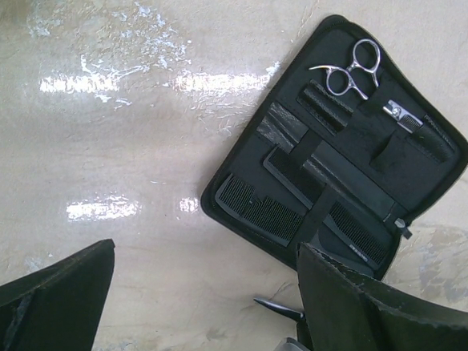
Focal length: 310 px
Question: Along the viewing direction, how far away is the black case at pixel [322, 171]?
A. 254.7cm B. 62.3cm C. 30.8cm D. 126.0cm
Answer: C

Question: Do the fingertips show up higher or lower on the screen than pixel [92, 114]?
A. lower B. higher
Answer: A

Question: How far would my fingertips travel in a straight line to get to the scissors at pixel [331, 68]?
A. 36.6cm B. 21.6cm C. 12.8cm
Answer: B

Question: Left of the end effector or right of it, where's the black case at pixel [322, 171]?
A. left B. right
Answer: B

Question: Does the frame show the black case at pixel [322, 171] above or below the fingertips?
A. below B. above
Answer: B

